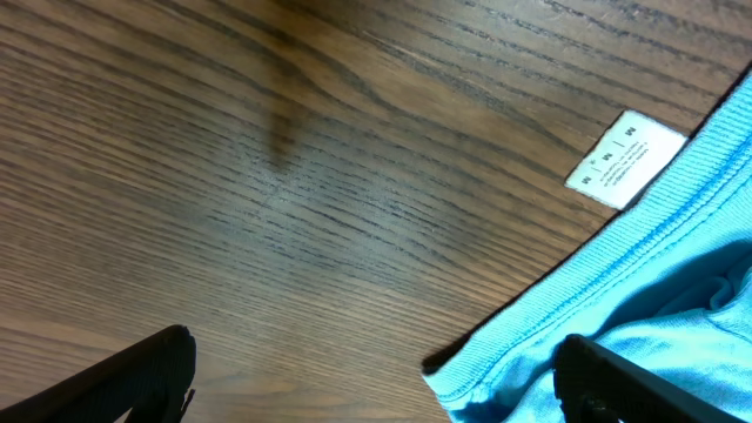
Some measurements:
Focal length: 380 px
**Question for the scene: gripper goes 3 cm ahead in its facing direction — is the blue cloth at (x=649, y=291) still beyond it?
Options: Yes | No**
Yes

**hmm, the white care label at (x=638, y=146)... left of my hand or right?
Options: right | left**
right

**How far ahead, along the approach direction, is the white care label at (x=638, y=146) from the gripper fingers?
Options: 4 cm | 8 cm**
4 cm

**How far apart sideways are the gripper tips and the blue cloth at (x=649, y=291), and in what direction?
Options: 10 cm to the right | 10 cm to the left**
10 cm to the right

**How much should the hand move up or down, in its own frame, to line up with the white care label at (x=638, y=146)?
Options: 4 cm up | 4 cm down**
4 cm up

